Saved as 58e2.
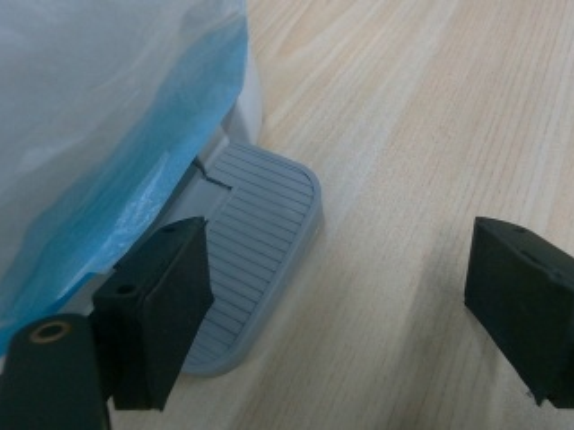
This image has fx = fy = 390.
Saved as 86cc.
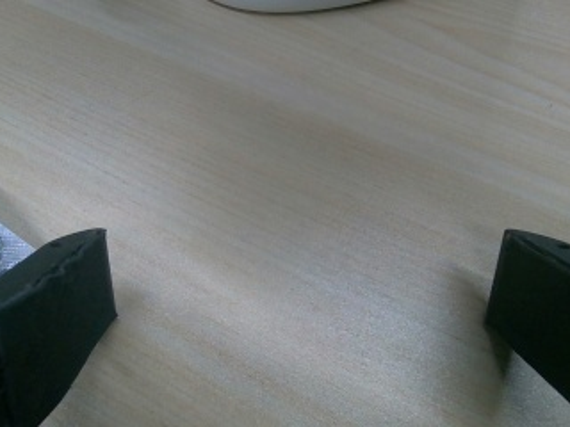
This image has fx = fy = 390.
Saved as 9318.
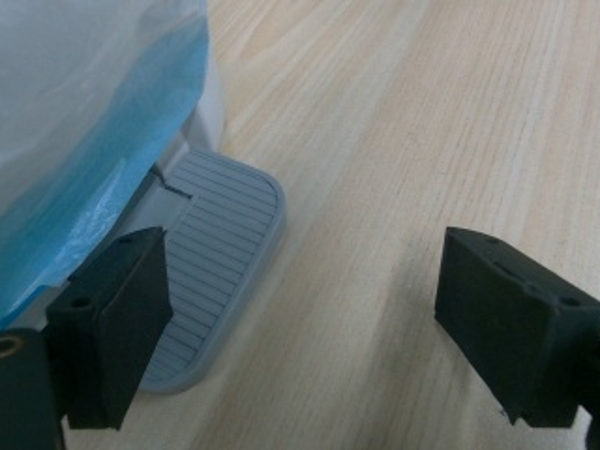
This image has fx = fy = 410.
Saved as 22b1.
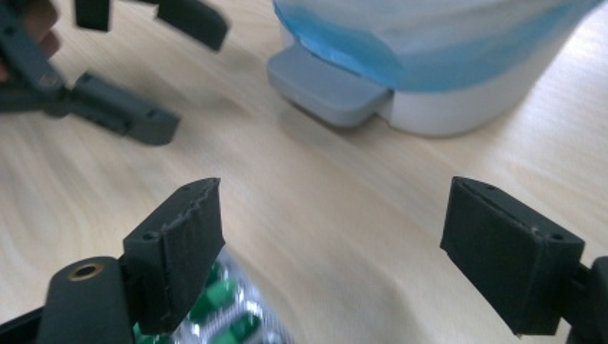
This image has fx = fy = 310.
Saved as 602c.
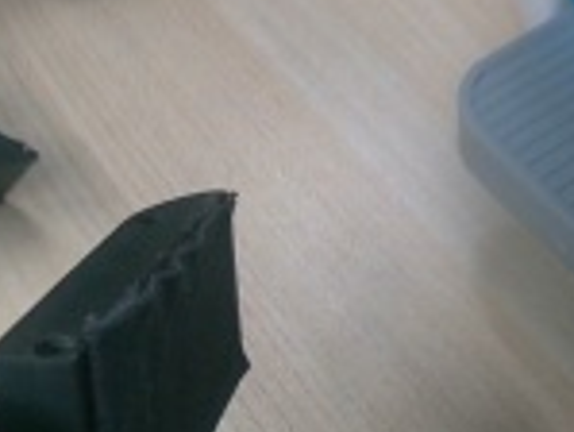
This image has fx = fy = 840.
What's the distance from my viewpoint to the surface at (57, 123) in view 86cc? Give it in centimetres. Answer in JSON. {"result_cm": 12.1}
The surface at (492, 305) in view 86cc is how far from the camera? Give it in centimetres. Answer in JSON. {"result_cm": 9.2}
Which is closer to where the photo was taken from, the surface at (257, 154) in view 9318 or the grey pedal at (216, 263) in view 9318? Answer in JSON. {"result": "grey pedal at (216, 263) in view 9318"}
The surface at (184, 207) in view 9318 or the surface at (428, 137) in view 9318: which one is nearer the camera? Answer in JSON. {"result": "surface at (184, 207) in view 9318"}
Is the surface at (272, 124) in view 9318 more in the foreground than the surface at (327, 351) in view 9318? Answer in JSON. {"result": false}
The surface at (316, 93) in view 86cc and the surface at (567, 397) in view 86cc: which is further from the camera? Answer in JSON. {"result": "surface at (316, 93) in view 86cc"}
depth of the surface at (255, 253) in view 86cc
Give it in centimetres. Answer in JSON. {"result_cm": 10.6}
